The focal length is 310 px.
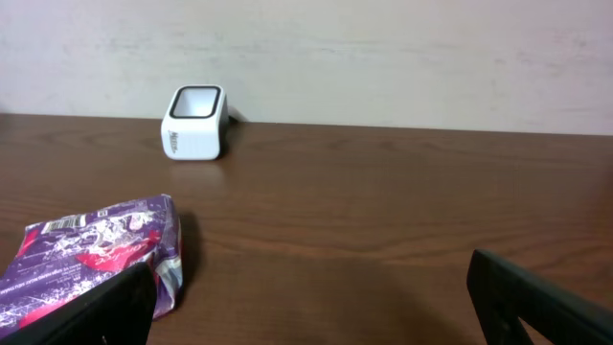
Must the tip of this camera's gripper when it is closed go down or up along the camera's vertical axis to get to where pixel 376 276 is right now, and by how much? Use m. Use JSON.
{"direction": "down", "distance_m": 0.065}

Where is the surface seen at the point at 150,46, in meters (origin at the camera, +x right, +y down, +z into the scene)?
(-0.276, -0.225, 0.558)

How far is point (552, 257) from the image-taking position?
0.31 m

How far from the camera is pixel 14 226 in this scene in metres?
0.36

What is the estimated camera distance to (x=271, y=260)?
31.4cm

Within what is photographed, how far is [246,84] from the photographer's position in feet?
1.90

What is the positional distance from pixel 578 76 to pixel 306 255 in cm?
55.5

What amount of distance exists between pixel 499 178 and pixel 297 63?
36.9 centimetres

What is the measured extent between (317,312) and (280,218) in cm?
13.1

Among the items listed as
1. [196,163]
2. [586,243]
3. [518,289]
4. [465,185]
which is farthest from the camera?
[196,163]

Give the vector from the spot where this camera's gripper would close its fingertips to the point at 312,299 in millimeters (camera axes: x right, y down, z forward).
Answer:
(8, 78, 179)

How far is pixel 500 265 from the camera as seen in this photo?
8.1cm

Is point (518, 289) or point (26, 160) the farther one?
point (26, 160)

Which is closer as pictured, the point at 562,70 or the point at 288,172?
the point at 288,172

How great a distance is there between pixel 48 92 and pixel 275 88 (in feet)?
1.53

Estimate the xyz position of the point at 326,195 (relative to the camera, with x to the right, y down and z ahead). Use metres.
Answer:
(0.029, 0.031, 0.407)

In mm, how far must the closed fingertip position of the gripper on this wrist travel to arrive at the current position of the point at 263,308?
194

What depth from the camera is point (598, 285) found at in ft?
0.93

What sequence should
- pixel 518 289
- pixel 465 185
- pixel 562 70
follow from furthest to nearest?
pixel 562 70 > pixel 465 185 > pixel 518 289

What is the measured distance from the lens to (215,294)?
27.9 cm

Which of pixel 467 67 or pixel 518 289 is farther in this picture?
pixel 467 67

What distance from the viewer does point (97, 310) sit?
70 millimetres

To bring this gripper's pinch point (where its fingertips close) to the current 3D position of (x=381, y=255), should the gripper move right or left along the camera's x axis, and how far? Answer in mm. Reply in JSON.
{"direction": "right", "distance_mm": 80}

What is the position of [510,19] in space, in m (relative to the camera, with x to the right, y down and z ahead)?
(0.324, -0.238, 0.484)

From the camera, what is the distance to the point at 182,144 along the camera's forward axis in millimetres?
467

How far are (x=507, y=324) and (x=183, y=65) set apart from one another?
60.7 centimetres

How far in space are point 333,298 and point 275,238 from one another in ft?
0.31
